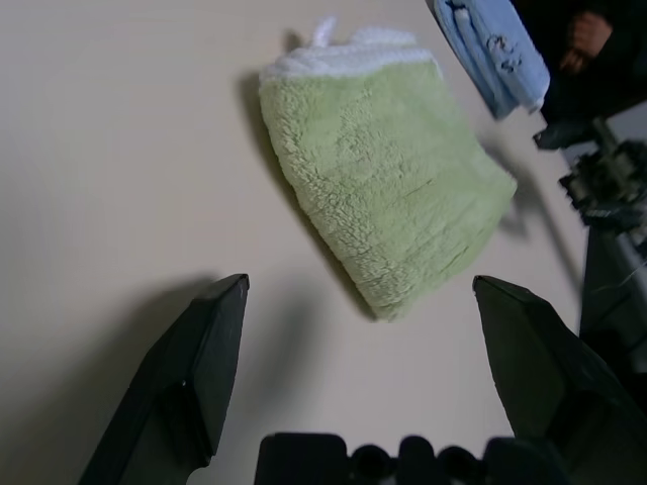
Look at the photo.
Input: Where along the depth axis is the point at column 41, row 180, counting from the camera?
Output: 10.7 cm.
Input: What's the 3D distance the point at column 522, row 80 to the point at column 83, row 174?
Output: 47.1 cm.
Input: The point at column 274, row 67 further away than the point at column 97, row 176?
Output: Yes.
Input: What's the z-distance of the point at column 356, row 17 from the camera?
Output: 29.0 cm.
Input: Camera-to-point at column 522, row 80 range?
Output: 44.3 cm.
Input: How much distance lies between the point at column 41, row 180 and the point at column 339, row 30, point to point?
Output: 21.8 cm.
